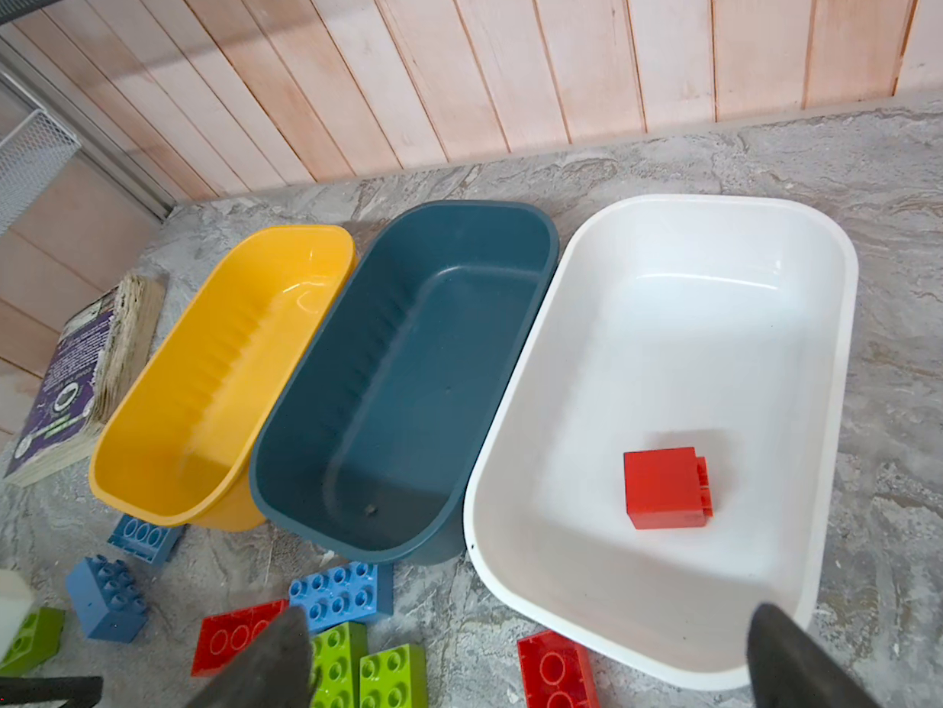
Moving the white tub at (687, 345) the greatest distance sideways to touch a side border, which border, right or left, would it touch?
left

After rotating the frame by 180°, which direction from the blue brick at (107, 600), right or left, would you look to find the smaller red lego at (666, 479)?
left

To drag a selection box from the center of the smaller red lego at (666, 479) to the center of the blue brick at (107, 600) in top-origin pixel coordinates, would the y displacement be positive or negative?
positive

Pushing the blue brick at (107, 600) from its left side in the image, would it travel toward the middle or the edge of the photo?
the middle

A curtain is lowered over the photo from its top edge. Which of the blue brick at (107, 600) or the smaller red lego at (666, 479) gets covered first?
the smaller red lego

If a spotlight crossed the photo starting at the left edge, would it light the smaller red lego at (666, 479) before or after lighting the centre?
after

